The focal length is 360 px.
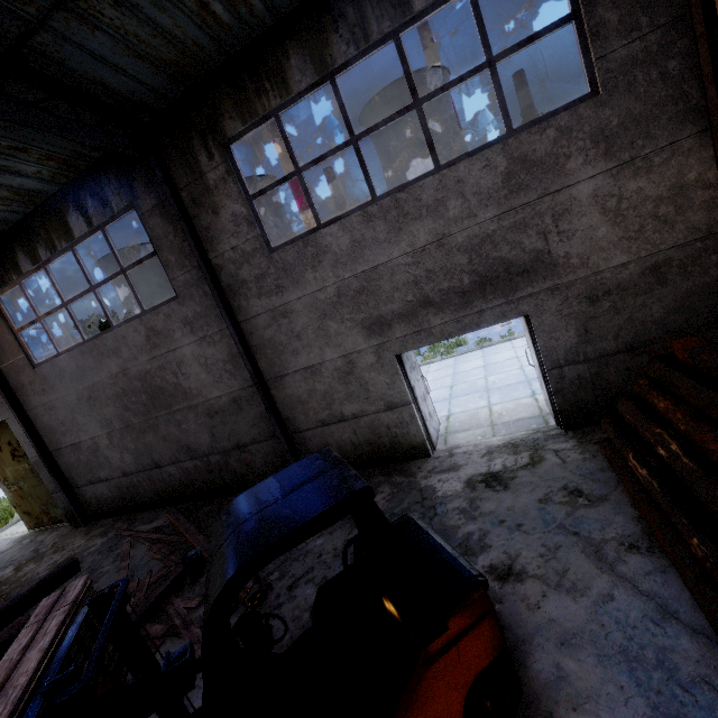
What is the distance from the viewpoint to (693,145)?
4.71 metres

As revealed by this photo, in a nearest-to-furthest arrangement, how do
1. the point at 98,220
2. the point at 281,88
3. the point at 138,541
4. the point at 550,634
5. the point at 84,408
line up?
1. the point at 550,634
2. the point at 281,88
3. the point at 98,220
4. the point at 138,541
5. the point at 84,408

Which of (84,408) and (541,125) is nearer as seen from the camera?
(541,125)

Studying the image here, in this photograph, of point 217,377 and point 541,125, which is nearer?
point 541,125

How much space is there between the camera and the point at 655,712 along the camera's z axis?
2.62 meters

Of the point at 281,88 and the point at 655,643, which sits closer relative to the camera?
the point at 655,643

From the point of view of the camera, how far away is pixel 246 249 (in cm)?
694

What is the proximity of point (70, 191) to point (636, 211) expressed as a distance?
415 inches

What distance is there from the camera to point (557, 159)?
5.17m

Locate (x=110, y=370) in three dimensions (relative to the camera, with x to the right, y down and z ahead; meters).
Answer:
(-6.18, 0.29, 8.93)

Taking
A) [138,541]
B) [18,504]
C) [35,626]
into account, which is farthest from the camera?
[18,504]

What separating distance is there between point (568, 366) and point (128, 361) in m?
9.44

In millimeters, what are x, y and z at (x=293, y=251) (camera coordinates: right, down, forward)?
(-1223, -1996, 6688)

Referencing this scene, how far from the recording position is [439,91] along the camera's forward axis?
537 centimetres

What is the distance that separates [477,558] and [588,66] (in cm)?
662

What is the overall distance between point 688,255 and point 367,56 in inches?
218

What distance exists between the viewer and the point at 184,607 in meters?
5.61

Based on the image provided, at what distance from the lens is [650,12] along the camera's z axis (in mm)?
4465

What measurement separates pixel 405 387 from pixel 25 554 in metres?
12.5

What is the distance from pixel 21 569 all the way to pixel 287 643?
32.8ft

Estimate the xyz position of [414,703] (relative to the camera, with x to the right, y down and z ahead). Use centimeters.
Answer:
(39, 240, 250)

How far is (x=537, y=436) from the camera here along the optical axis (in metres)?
6.43

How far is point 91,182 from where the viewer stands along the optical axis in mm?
7461
